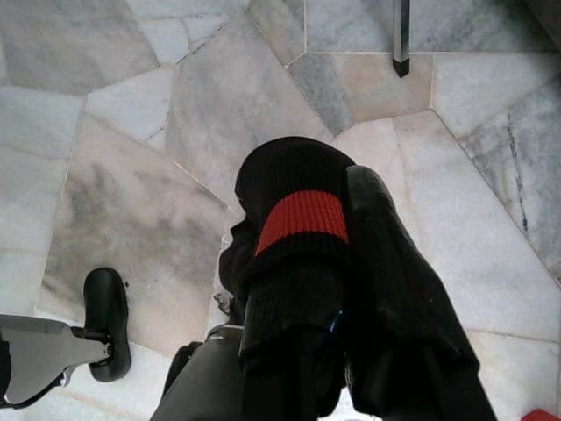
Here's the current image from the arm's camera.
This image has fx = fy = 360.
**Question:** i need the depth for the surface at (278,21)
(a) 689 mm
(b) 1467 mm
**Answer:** a

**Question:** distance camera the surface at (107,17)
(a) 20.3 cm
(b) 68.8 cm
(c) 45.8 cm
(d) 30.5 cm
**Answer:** b

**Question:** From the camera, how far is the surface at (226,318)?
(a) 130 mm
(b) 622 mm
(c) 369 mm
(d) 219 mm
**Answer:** b

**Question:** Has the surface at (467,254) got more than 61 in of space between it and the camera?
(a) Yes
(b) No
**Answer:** b

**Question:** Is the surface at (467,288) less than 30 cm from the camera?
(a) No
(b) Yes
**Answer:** a

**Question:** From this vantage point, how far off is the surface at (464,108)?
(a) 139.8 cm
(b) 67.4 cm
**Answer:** b

